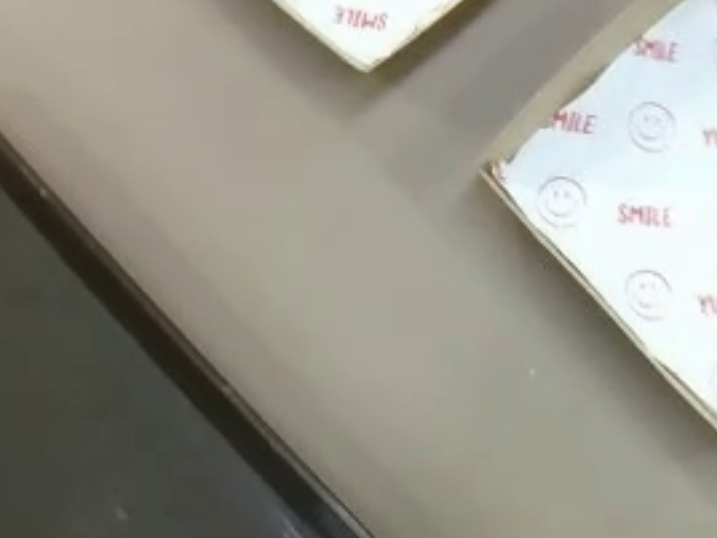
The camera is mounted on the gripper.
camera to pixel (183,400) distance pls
The depth is 33.7 cm.
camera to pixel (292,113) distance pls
The depth is 35.1 cm.
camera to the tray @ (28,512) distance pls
The depth is 33.9 cm.
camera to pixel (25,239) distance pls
The depth is 35.3 cm.
